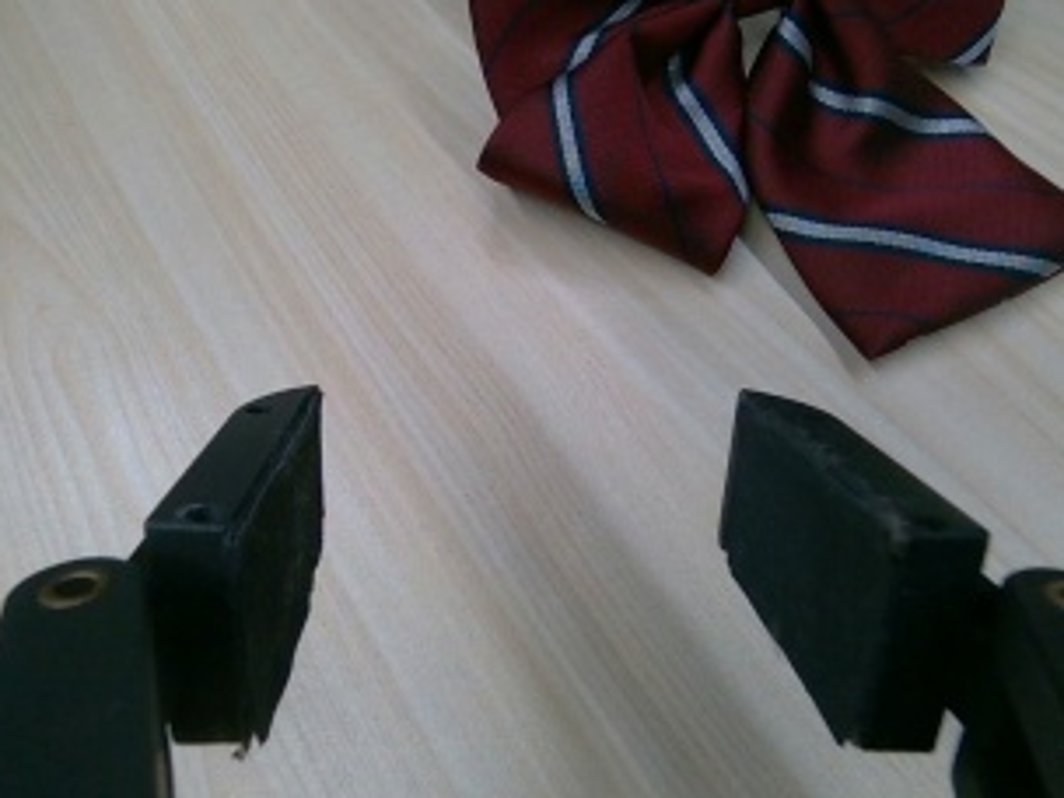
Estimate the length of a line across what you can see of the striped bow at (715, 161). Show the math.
Physical span ≈ 12.7 cm
Edge pixels: (481, 161), (1020, 161)
Apparent span = 1020 - 481 = 539 px
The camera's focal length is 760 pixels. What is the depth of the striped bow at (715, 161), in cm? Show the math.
Distance from the camera = focal length · physical span / apparent span = 760 · 12.7 / 539 = 17.9 cm
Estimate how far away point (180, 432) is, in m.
0.195
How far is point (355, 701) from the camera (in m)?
0.163
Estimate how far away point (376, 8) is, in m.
0.238
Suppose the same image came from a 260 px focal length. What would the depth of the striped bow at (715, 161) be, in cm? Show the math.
Distance from the camera = focal length · physical span / apparent span = 260 · 12.7 / 539 = 6.1 cm
